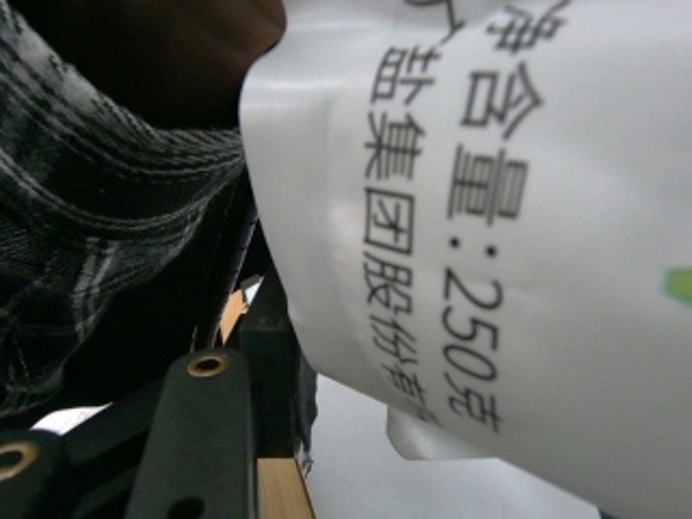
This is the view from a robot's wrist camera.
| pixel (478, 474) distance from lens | 8.0 inches. |
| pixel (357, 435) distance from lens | 9.8 inches. |
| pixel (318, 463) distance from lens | 9.8 inches. |
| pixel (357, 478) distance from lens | 9.0 inches. |
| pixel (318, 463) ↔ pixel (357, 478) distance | 1.1 inches. |
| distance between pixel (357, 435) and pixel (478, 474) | 2.8 inches. |
